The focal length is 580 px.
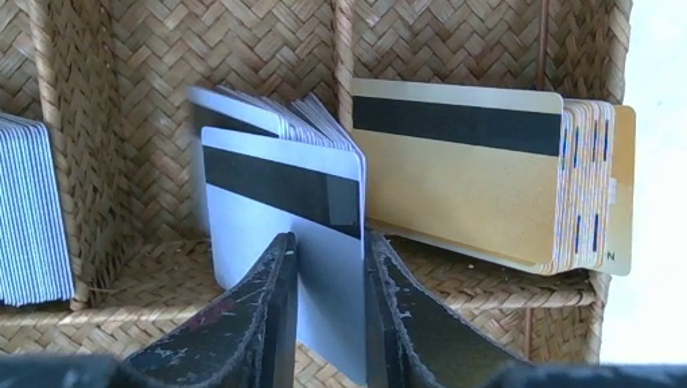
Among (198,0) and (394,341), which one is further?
(198,0)

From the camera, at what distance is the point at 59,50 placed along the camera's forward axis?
0.169 m

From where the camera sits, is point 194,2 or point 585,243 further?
point 194,2

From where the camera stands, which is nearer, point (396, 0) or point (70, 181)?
point (70, 181)

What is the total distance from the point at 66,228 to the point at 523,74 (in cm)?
17.1

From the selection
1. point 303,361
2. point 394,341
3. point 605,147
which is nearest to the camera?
point 394,341

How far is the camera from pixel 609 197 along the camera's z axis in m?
0.176

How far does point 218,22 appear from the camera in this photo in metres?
0.214

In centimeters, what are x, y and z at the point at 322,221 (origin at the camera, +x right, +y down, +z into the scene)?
(-0.5, 0.7, 14.2)

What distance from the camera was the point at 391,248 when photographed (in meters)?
0.128

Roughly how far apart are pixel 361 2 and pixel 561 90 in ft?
0.271

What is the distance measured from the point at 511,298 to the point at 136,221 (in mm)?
145

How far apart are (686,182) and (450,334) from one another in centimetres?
21.3

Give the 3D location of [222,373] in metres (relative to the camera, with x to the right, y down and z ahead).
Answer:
(-0.013, 0.019, 0.064)

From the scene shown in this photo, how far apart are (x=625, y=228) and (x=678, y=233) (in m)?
0.100

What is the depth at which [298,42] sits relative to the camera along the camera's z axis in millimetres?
217

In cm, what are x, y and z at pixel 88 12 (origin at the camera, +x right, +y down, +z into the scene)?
(-8.6, -6.1, 19.2)

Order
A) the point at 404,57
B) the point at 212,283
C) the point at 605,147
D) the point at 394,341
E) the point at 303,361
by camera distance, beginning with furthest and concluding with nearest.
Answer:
1. the point at 303,361
2. the point at 404,57
3. the point at 212,283
4. the point at 605,147
5. the point at 394,341

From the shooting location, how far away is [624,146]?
6.74 inches

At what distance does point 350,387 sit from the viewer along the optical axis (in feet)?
0.876

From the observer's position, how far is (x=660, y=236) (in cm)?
25.6

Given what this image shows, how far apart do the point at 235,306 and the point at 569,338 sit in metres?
0.161

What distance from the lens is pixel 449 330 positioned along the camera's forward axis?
86mm
